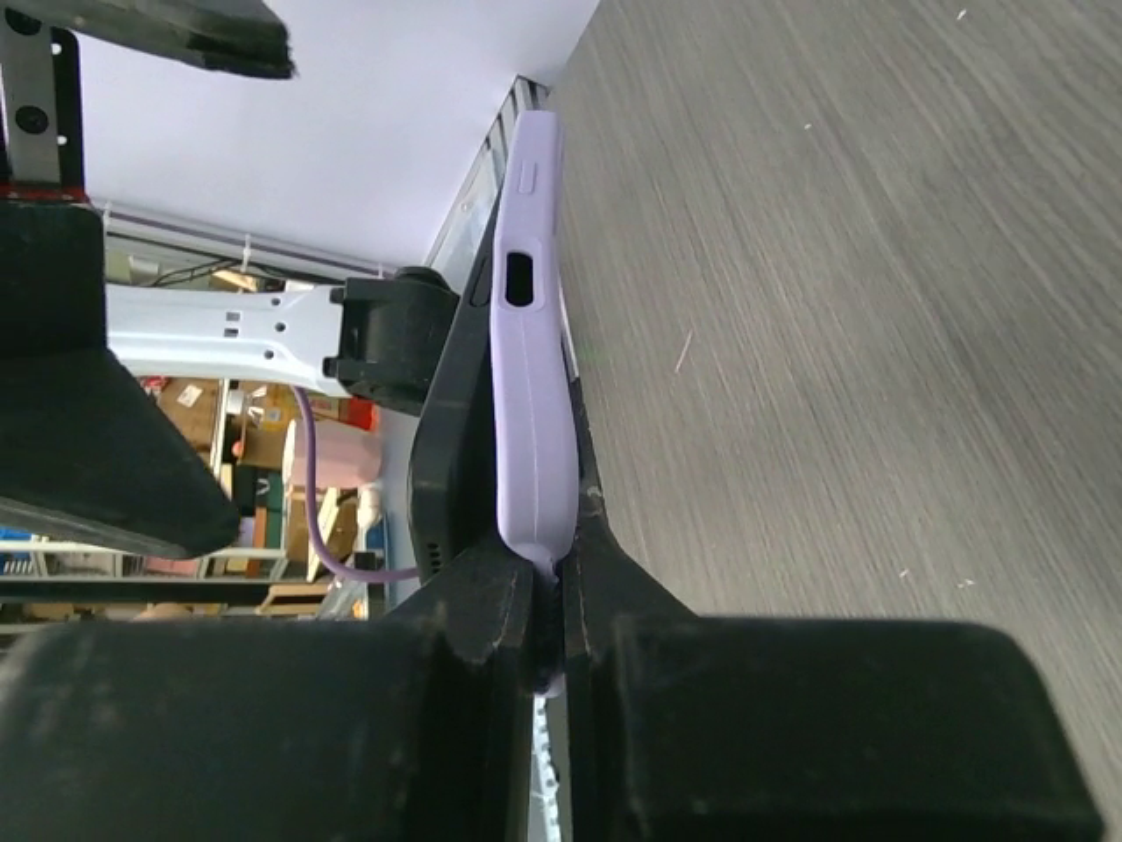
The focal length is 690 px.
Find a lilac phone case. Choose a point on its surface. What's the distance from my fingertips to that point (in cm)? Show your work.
Where the fingertips would meet: at (550, 503), depth ~ 14.9 cm
Lilac phone case: at (535, 430), depth ~ 10.2 cm
Forward = object depth - fingertip depth = 10.2 - 14.9 = -4.7 cm
Right of the fingertips ~ -0.1 cm
Down from the fingertips ~ -1.6 cm
Distance = sqrt(forward**2 + right**2 + down**2) = sqrt((-4.7)**2 + (-0.1)**2 + (-1.6)**2) = 5.0 cm
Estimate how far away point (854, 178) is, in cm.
28.7
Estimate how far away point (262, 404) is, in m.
0.885
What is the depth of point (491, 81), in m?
0.635
